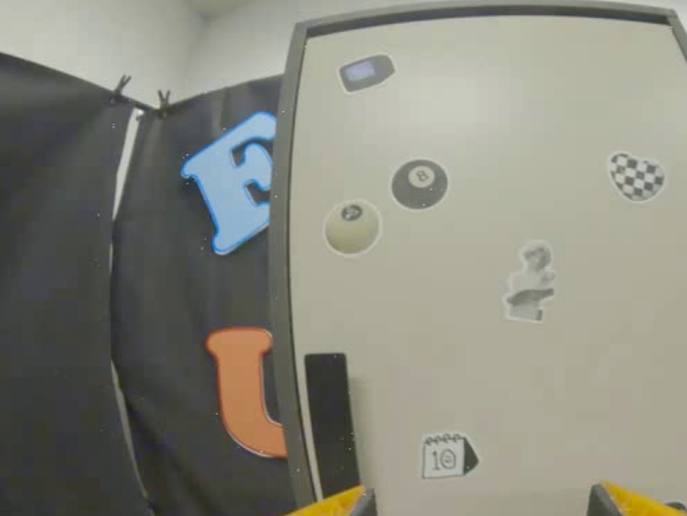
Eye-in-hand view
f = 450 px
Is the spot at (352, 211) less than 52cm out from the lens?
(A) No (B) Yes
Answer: B
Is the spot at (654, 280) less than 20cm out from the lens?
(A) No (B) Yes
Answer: A
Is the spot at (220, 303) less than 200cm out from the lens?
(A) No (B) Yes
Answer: B
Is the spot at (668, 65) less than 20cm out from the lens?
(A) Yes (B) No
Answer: B
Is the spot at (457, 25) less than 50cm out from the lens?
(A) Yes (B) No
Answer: A
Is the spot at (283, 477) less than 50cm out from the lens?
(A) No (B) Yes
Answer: A
